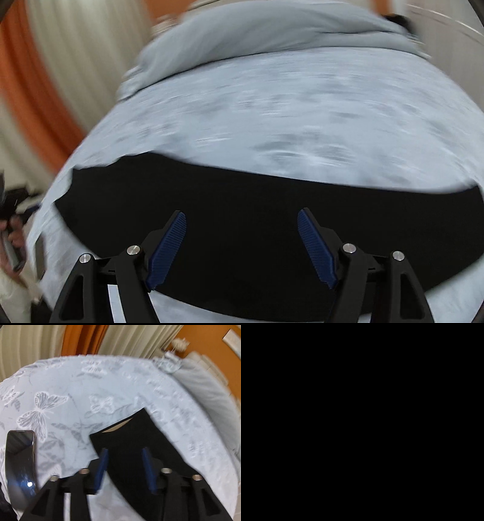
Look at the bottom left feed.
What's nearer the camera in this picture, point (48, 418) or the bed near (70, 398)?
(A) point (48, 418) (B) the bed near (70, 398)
(A)
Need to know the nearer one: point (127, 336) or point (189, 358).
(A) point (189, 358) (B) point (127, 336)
(B)
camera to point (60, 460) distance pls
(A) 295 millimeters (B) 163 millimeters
(B)
